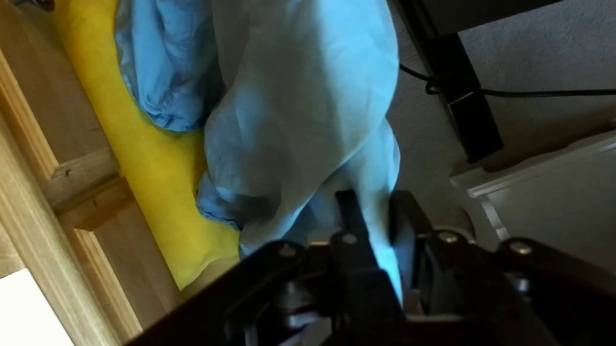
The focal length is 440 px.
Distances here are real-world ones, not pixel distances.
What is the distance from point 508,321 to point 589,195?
942 mm

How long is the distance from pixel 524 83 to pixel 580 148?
16.9 cm

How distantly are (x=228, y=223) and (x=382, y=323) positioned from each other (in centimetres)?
40.6

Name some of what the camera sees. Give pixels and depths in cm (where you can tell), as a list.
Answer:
- cable (563, 92)
- cloth (300, 82): 16.5 cm
- yellow seat (151, 190): 45.5 cm

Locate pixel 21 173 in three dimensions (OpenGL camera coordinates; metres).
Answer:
(-0.151, 0.000, -0.227)

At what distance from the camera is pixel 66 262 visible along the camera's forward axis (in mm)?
237

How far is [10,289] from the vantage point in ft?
0.745

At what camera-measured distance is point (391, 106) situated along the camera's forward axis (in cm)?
91.4

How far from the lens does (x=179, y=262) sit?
1.577 feet

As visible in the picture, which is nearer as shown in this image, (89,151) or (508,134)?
(89,151)

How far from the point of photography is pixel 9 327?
0.231 meters

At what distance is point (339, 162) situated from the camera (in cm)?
15.8

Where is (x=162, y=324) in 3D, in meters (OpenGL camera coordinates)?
(-0.031, -0.032, -0.092)

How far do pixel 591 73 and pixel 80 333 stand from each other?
40.54 inches

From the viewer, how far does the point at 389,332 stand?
0.083m

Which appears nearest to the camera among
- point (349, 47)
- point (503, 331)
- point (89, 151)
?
point (503, 331)

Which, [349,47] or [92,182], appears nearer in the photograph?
[349,47]

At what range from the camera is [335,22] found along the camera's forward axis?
6.06 inches
